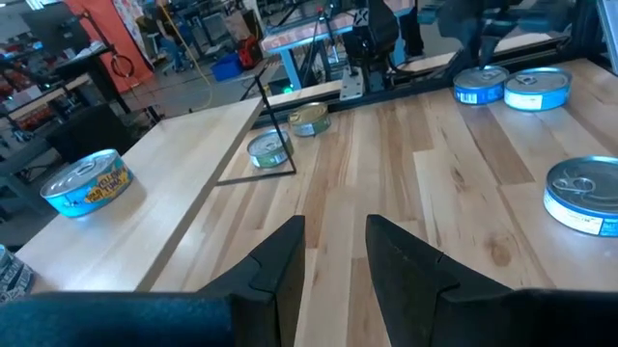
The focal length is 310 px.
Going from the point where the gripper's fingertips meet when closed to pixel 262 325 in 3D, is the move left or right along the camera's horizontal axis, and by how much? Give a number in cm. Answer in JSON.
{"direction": "left", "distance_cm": 1.8}

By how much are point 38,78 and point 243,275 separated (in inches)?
169.45

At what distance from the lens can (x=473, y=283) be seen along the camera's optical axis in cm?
6.1

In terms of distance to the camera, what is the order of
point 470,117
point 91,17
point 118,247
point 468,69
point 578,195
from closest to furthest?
point 118,247 < point 578,195 < point 470,117 < point 468,69 < point 91,17

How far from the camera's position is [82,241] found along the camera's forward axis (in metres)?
0.29

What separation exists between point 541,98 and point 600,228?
0.812ft

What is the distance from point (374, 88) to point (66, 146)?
322.8cm

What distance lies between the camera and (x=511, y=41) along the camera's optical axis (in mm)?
682

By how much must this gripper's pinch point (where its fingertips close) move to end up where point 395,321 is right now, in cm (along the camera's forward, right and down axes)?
(-2.9, 1.2, 1.9)

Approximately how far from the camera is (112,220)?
1.016 ft

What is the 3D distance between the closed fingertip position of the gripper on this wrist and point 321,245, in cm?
29.5

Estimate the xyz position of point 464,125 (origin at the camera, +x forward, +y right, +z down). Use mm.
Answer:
(501, 247, -81)

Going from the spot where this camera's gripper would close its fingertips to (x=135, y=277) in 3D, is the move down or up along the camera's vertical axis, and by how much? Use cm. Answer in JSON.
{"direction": "down", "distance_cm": 5.6}

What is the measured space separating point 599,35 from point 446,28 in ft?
0.97

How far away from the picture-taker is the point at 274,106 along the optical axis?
2.585ft

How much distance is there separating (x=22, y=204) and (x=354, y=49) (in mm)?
3880

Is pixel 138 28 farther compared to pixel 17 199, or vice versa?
pixel 138 28

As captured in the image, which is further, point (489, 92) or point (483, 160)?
point (489, 92)

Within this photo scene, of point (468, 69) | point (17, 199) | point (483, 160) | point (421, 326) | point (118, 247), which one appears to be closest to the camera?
point (421, 326)

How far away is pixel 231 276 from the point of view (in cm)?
6.4

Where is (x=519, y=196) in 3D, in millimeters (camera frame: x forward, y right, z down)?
(360, 241, 23)

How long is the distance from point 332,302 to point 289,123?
0.46 meters

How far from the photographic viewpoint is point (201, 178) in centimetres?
32.2

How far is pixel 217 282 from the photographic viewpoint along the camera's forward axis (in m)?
0.06

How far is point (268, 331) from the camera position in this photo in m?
0.05

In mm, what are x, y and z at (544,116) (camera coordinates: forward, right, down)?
(458, 345, -89)
